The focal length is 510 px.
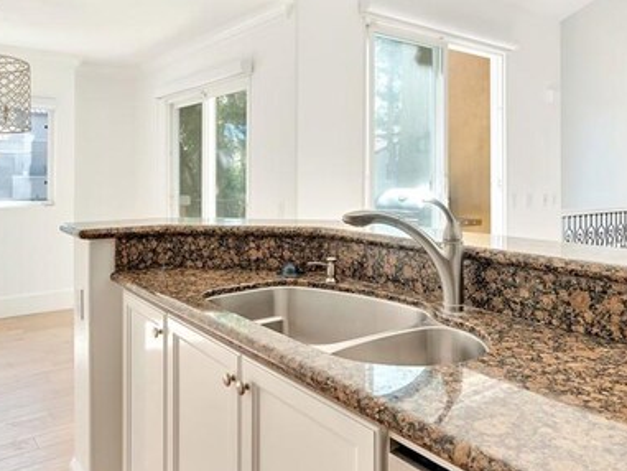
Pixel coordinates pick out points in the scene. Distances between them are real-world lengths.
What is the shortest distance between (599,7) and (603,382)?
20.3ft

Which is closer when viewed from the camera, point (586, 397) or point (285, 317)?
point (586, 397)

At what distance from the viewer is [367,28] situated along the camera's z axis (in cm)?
369

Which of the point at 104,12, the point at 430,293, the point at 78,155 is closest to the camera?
the point at 430,293

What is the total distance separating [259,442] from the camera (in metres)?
1.17

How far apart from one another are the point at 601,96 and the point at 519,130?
169 centimetres

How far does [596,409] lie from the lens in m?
0.83

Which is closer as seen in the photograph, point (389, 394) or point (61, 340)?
point (389, 394)

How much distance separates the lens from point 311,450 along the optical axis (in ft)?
3.35

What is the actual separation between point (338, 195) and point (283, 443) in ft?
8.58

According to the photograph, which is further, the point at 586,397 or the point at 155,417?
the point at 155,417

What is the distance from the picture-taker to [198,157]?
186 inches

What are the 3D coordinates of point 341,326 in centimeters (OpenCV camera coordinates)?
(8, 29, 171)

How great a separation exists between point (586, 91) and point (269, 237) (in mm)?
5399

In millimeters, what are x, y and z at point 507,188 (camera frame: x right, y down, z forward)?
(1826, -464, 5041)

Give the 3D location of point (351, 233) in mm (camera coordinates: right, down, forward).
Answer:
(130, -14, 1868)

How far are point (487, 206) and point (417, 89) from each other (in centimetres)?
148

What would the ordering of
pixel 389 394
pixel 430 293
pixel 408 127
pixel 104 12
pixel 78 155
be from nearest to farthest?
pixel 389 394 → pixel 430 293 → pixel 104 12 → pixel 408 127 → pixel 78 155

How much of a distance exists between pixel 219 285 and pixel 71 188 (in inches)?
158

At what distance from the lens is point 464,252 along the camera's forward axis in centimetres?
144

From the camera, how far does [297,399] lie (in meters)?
1.05

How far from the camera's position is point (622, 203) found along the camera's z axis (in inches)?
250

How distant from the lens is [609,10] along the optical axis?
583cm
